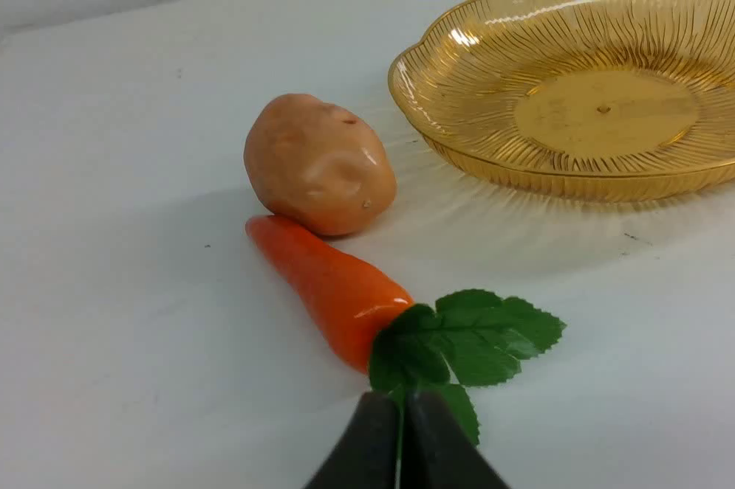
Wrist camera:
Query: How wide is the potato, for grasping purposes?
Result: To grasp the potato, the gripper must open about 8.2 centimeters.
Query: How far does the potato lie from the point of view of this shot?
Result: The z-distance from the camera to the potato is 32.5 centimeters.
